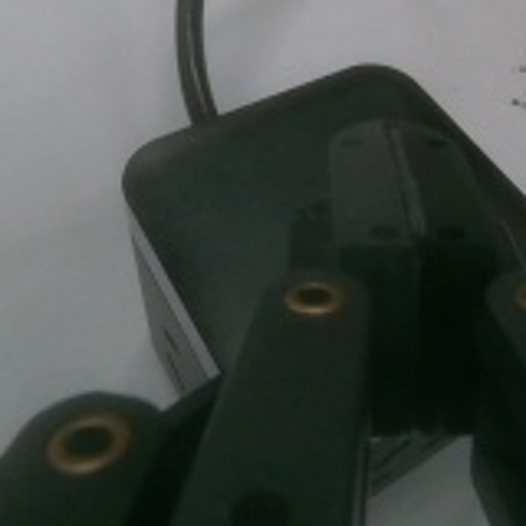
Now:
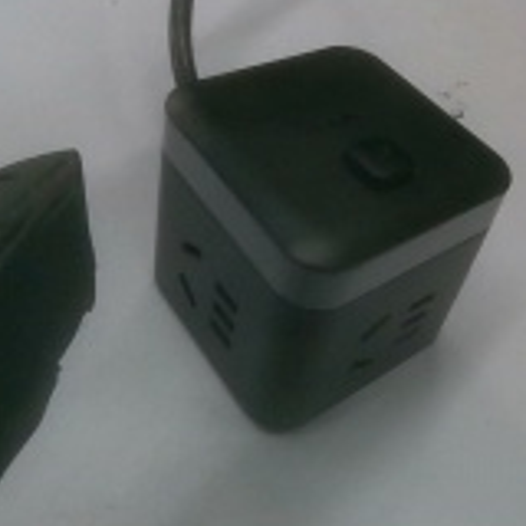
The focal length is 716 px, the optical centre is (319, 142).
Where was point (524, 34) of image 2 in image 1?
out of view
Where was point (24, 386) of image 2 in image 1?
on the gripper
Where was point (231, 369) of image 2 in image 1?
hidden
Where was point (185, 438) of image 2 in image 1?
out of view
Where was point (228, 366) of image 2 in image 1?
hidden
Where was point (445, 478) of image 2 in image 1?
out of view
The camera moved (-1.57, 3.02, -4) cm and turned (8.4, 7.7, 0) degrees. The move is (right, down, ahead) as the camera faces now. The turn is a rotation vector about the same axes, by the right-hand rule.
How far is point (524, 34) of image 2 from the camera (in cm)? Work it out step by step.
Same point in image 1: out of view, so can't triangulate
Depth ≈ 33.1 cm
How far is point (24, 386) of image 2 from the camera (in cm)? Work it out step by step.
Same point in image 1: it moves with the camera, so can't triangulate
Depth ≈ 6.9 cm
